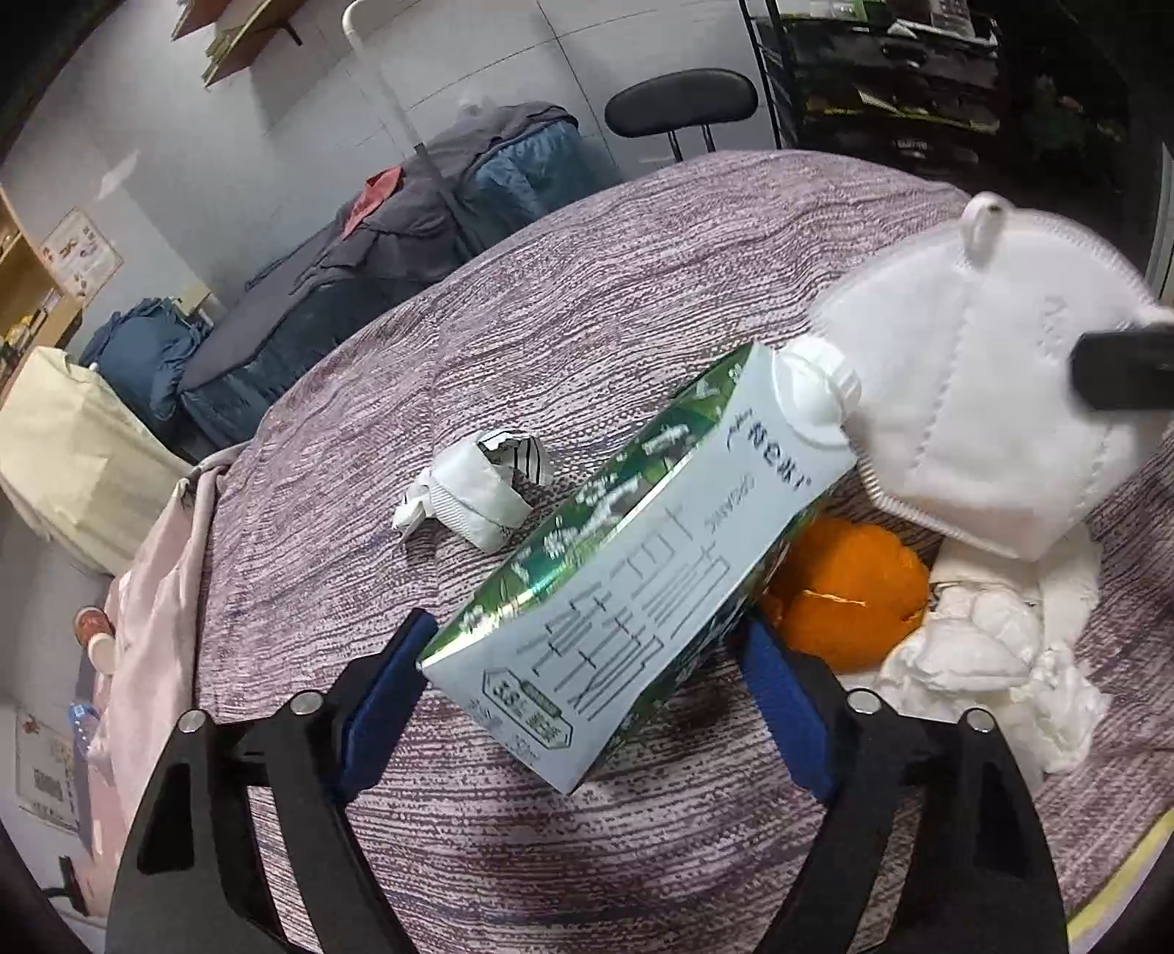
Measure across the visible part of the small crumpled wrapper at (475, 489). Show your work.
Real size ~ 3.4 cm
Edges: (431, 463), (524, 519)
Apparent size = sqrt((524 - 431)**2 + (519 - 463)**2) = 109 px
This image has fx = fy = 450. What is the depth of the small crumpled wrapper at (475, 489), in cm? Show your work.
Depth = focal length * real size / apparent size = 450 * 3.4 / 109 = 14.0 cm
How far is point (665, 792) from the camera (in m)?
0.10
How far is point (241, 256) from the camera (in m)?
1.44
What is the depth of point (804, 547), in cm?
11.9
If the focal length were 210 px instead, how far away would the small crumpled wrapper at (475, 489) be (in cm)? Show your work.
Depth = focal length * real size / apparent size = 210 * 3.4 / 109 = 6.6 cm
